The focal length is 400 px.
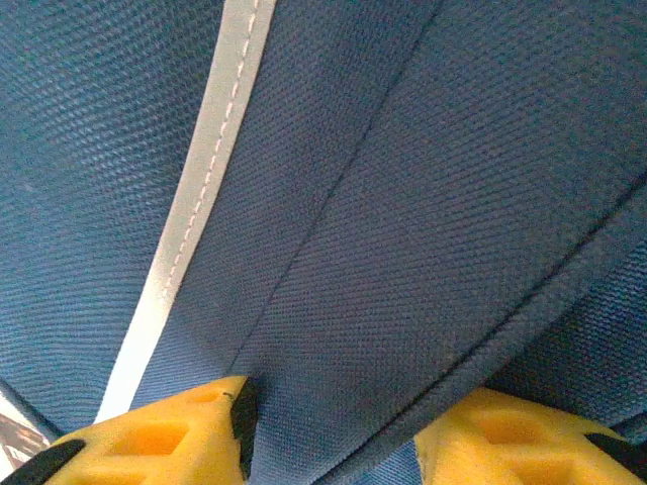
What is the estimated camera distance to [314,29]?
65 mm

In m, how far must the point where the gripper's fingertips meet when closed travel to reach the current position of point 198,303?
0.039

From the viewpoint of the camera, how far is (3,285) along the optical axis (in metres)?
0.119

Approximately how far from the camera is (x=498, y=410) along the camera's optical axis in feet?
0.232

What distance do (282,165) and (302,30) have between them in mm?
24

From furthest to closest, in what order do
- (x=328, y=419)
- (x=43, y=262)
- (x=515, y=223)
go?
(x=43, y=262)
(x=328, y=419)
(x=515, y=223)

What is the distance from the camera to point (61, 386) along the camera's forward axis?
0.131 m

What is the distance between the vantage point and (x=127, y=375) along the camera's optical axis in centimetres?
11.8

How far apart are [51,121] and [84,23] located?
0.96 inches

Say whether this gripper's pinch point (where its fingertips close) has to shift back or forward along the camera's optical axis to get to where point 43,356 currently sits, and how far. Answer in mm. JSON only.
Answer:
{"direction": "forward", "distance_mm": 34}

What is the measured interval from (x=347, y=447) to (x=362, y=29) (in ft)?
0.260

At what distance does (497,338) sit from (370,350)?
0.075 ft

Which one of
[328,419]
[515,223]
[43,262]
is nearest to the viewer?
[515,223]

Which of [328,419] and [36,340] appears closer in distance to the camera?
[328,419]

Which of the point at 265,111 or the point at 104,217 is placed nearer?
the point at 265,111

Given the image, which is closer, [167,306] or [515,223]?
[515,223]

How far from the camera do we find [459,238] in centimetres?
6.4

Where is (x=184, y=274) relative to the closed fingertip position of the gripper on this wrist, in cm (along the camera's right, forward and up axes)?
(-3.6, 0.2, 2.8)

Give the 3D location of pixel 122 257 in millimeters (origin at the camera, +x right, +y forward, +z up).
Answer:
(-51, 98, -4)

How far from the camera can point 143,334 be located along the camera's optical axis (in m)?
0.109

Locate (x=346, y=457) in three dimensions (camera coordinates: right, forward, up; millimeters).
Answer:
(4, 83, -46)

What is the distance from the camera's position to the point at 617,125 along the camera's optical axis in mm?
54

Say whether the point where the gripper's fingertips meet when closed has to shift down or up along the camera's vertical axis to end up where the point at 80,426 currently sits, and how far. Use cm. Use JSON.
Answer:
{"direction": "down", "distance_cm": 2.8}

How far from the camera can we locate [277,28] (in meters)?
0.068

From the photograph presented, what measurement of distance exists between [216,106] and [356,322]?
0.162ft

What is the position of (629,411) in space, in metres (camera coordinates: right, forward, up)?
(0.055, 0.071, -0.031)
